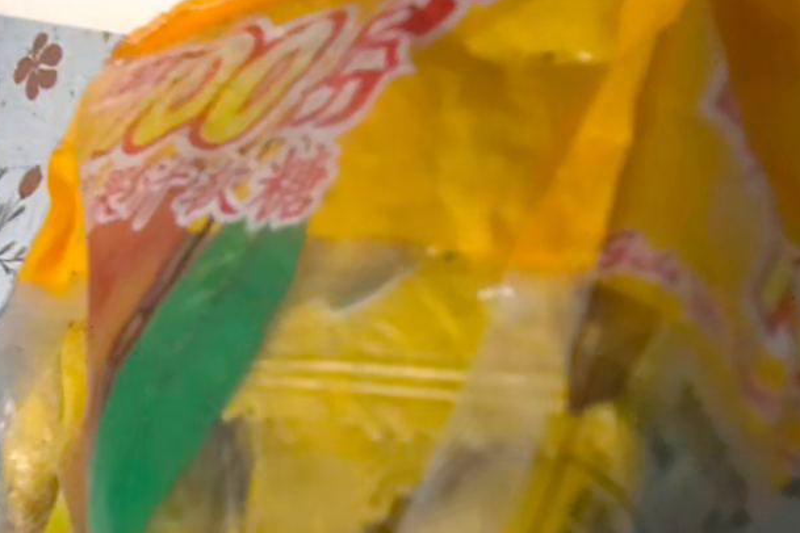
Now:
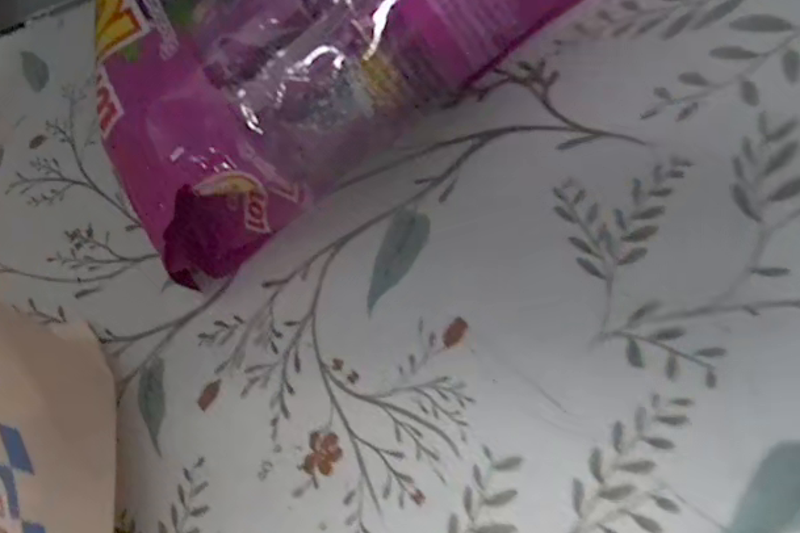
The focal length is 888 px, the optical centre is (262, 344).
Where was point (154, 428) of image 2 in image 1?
out of view
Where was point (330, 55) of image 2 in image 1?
out of view
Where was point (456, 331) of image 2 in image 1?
out of view
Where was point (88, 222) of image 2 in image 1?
out of view
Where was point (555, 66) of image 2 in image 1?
out of view
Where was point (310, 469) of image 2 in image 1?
out of view
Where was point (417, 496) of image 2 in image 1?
out of view
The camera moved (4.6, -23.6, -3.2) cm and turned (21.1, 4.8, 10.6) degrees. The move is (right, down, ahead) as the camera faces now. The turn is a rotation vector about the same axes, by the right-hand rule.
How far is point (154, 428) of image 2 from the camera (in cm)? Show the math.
In image 1: out of view, so can't triangulate
Depth by eye: about 30.0 cm
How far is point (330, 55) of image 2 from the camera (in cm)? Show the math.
In image 1: out of view, so can't triangulate
Depth by eye: about 23.7 cm
